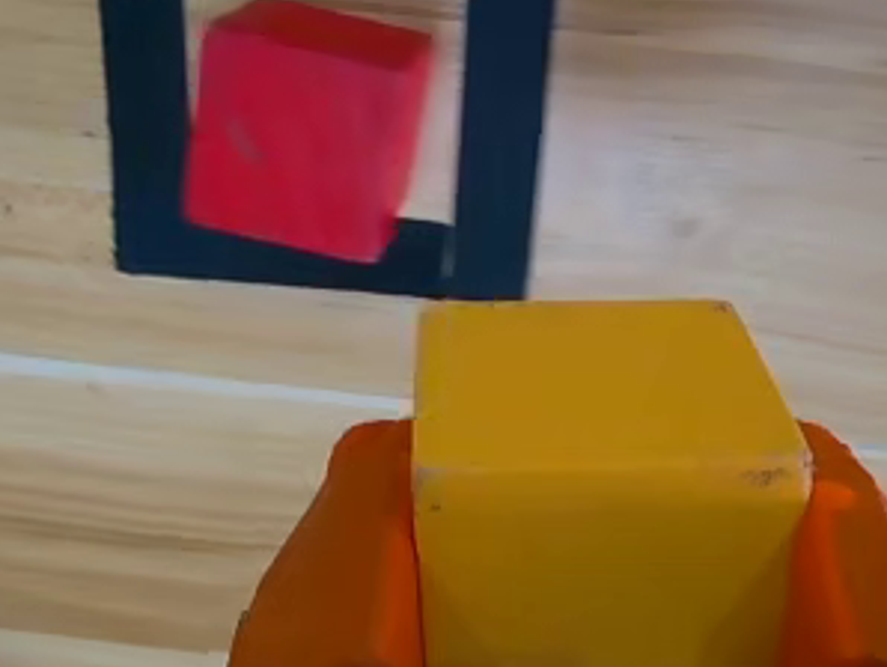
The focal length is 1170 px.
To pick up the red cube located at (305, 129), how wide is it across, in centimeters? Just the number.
4.3
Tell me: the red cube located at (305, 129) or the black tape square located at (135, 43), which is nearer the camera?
red cube
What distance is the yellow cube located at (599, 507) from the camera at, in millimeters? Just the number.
119
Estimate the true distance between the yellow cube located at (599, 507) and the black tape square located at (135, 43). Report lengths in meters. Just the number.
0.194
